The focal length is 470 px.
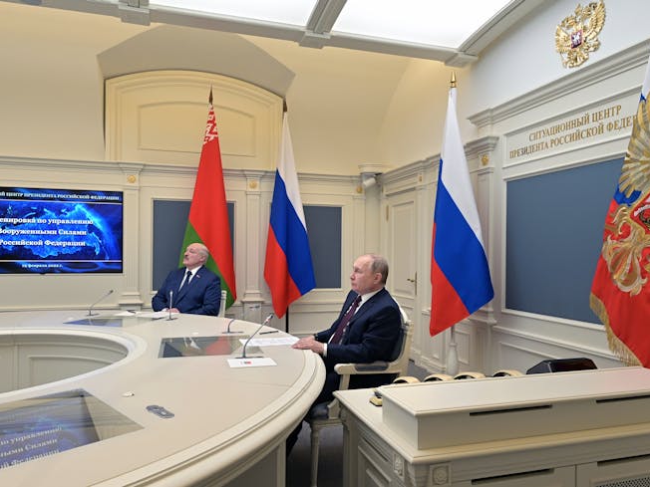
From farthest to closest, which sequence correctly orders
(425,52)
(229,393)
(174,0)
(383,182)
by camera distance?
1. (383,182)
2. (425,52)
3. (174,0)
4. (229,393)

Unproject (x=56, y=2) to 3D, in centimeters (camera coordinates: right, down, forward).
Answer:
(-189, -170, 323)

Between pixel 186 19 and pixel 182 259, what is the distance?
2342 millimetres

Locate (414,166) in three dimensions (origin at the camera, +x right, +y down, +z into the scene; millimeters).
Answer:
(929, -802, 4917)

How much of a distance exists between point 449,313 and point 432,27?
224 centimetres

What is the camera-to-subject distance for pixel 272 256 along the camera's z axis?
201 inches

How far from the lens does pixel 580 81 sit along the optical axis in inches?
121

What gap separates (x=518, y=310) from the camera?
355cm

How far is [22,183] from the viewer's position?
4.51 meters

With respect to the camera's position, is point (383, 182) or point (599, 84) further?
point (383, 182)

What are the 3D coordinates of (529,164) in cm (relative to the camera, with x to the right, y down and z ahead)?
(149, -57, 345)

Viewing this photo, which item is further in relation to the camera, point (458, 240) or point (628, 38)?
point (458, 240)

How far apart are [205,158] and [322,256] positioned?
1.77 meters

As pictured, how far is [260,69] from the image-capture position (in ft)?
16.9

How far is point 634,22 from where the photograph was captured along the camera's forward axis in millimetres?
2751

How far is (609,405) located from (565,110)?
2306 mm

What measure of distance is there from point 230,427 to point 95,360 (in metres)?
1.81

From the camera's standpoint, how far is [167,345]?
7.65 ft

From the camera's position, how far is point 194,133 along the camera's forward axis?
5204 mm

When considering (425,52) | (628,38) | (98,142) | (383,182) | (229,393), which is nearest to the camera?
(229,393)

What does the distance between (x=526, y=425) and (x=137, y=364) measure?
1468 mm

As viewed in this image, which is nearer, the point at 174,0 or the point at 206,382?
the point at 206,382

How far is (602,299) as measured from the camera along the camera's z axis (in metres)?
2.39
